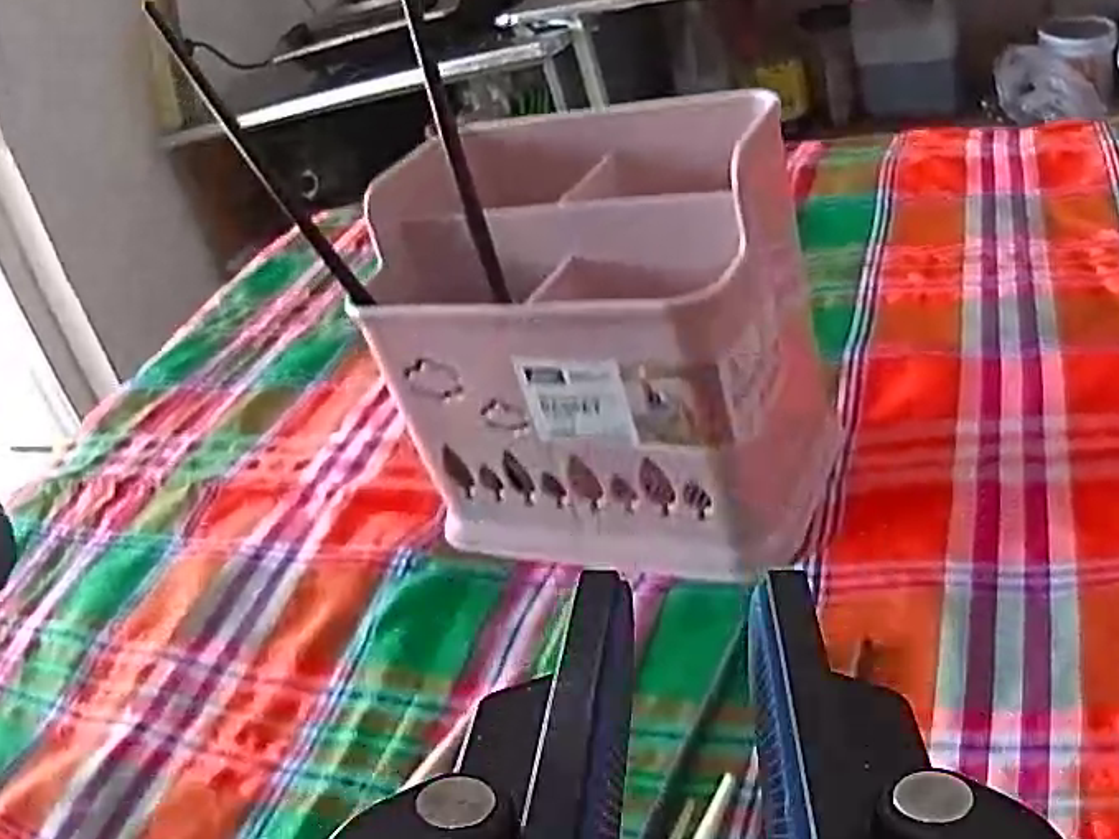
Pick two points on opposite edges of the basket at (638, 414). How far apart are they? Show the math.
Real size: about 17.5 cm
Opposite edges: (549, 117), (629, 570)
Size in the image = sqrt((629 - 549)^2 + (570 - 117)^2) = 460 px
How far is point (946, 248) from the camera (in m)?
0.513
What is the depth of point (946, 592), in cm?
31.0
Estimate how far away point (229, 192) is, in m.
1.616
